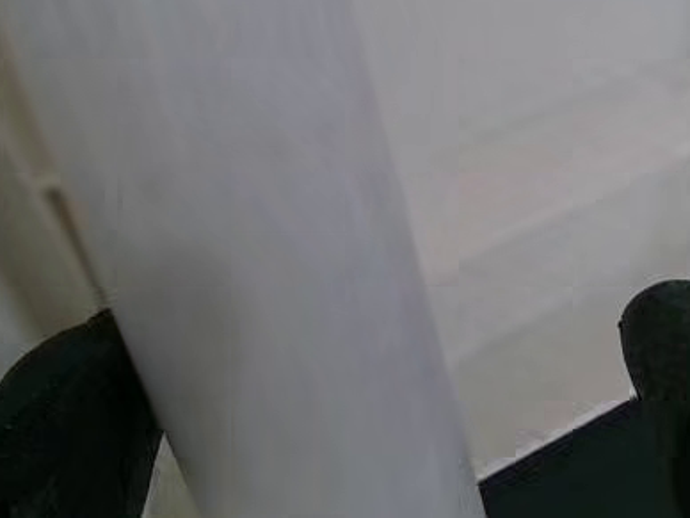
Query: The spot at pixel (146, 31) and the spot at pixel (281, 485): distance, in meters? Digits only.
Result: 0.05
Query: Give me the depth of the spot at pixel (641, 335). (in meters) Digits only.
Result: 0.09
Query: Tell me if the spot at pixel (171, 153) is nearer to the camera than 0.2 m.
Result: yep
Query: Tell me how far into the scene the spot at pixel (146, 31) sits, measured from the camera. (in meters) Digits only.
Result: 0.06
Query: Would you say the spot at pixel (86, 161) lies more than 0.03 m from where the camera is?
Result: yep
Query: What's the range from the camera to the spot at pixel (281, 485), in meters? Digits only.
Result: 0.08
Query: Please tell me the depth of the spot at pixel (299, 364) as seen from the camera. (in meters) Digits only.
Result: 0.08
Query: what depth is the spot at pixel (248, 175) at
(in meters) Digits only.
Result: 0.07
